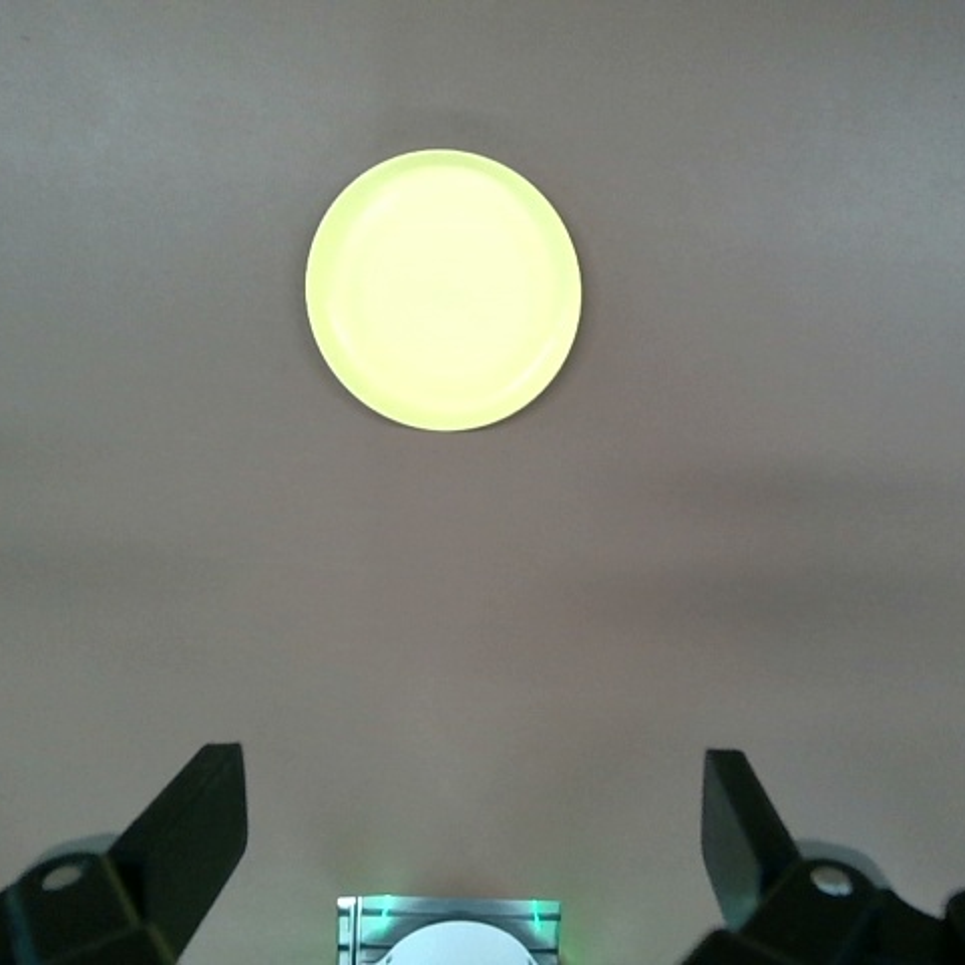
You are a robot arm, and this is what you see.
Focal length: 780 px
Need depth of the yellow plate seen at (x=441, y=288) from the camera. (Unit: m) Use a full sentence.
The yellow plate seen at (x=441, y=288) sits 0.536 m from the camera.
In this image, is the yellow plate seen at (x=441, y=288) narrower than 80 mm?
No.
